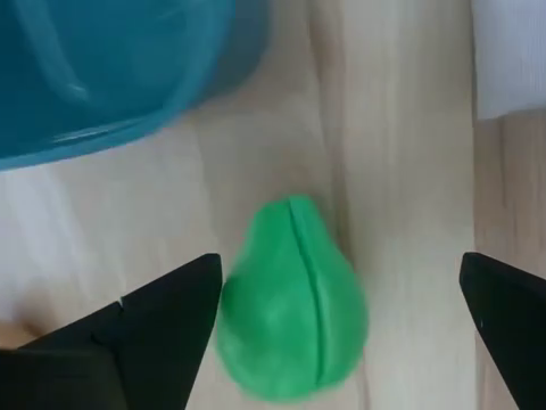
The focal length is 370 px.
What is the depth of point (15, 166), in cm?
8.3
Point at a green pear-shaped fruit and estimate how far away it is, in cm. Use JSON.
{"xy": [290, 302], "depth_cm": 10.6}
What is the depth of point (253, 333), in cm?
10.7
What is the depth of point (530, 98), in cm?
9.4
